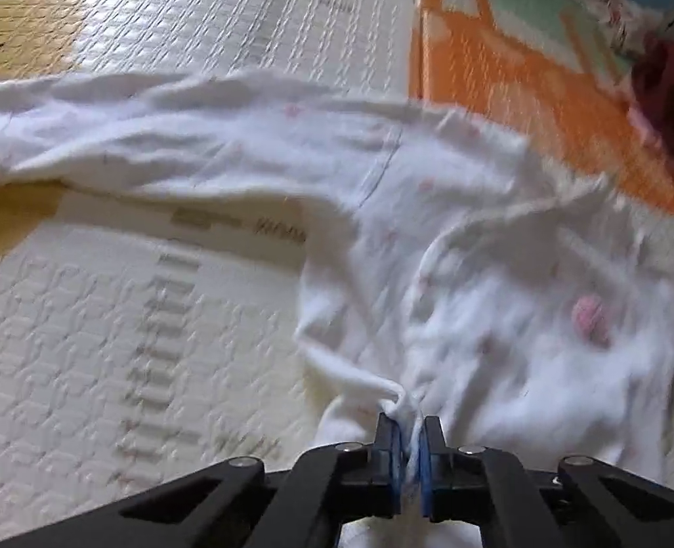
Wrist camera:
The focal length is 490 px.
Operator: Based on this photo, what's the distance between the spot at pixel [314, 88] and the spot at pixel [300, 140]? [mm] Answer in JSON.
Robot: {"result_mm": 47}
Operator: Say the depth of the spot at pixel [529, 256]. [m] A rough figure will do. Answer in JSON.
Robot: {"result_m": 0.26}
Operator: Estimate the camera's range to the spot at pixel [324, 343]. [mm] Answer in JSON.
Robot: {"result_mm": 211}
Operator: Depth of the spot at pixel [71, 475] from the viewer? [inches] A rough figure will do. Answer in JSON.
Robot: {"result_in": 6}
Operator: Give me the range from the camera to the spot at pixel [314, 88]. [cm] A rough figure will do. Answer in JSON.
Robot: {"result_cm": 29}
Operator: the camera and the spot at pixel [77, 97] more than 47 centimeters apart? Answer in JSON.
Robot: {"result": false}
